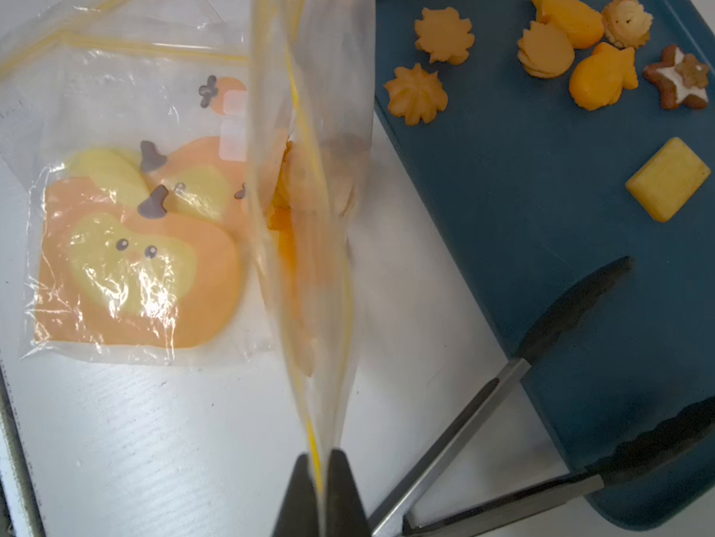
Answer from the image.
length (the yellow square): 2.2 in
the yellow square depth (from camera): 11.2 in
